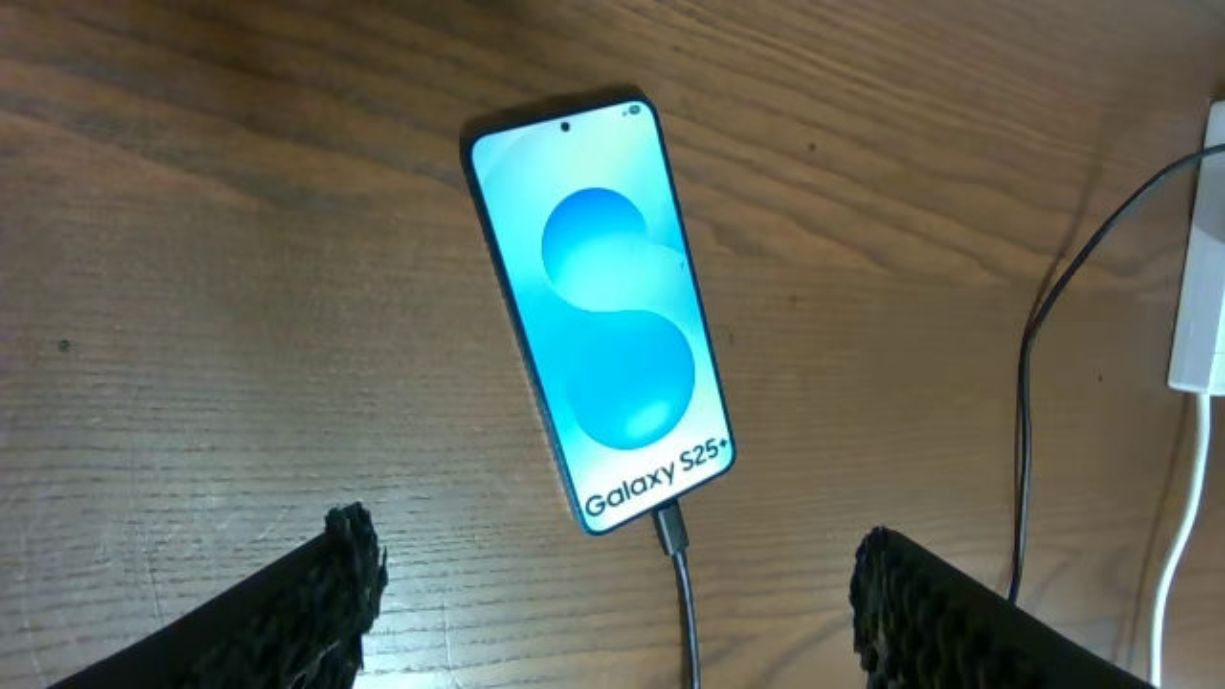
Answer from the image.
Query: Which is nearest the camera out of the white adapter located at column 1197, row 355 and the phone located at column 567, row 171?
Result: The phone.
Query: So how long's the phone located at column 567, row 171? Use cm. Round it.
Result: 16 centimetres.
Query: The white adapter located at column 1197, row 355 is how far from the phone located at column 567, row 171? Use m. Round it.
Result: 0.48 metres.
